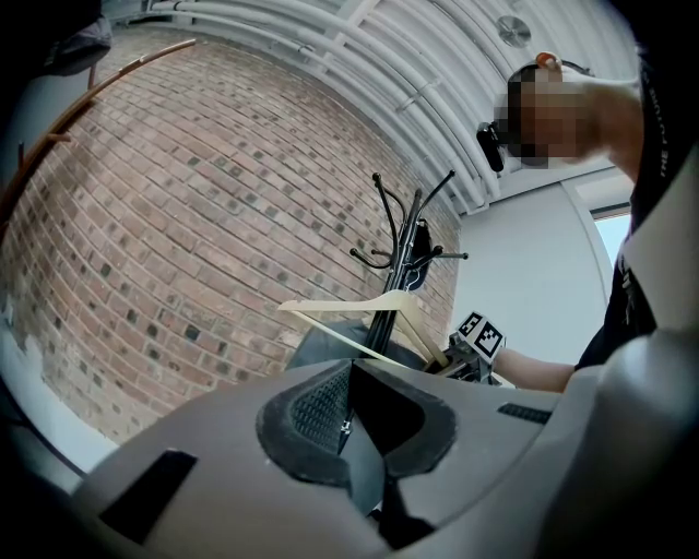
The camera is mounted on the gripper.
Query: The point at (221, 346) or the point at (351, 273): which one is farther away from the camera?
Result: The point at (351, 273).
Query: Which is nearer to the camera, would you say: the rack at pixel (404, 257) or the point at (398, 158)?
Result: The rack at pixel (404, 257).
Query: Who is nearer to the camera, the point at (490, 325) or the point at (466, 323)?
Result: The point at (490, 325).
